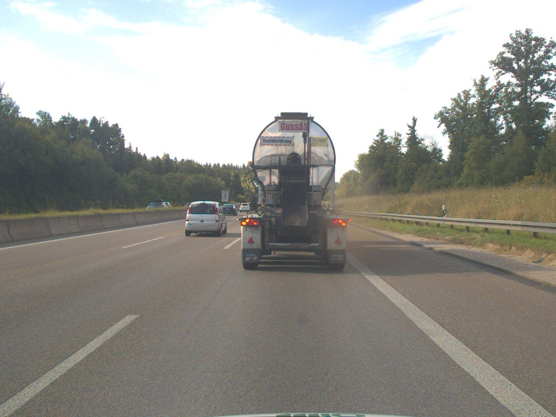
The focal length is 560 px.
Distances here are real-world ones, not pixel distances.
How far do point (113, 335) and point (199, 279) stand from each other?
481cm

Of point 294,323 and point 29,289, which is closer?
point 294,323

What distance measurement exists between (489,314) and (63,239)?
19.6 m

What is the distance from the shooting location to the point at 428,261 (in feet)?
49.1

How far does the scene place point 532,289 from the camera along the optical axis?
10.2 meters

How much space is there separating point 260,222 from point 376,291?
354 cm

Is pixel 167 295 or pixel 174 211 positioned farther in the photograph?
pixel 174 211

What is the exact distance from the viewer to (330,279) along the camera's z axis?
11.3 m

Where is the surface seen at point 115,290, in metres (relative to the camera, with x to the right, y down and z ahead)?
(-2.84, 1.36, 9.90)

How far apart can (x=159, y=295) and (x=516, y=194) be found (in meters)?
23.2

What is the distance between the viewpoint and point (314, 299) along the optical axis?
8.82 m

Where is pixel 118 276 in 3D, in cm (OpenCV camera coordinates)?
(-332, 136, 1176)

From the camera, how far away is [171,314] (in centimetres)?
774

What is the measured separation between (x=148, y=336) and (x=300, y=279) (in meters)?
5.29

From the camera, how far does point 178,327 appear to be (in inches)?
274

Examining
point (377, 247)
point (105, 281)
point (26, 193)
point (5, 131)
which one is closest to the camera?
point (105, 281)

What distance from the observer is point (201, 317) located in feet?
25.0

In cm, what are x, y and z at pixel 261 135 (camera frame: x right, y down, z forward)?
(-39, -161, 1296)

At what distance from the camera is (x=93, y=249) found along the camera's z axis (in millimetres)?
18352

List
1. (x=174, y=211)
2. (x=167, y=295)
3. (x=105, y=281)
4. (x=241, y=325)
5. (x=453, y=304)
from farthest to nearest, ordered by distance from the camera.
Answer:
(x=174, y=211) → (x=105, y=281) → (x=167, y=295) → (x=453, y=304) → (x=241, y=325)

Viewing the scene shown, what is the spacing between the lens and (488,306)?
8457mm

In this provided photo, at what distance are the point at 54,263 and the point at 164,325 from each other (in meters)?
8.25

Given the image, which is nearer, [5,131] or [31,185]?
[5,131]
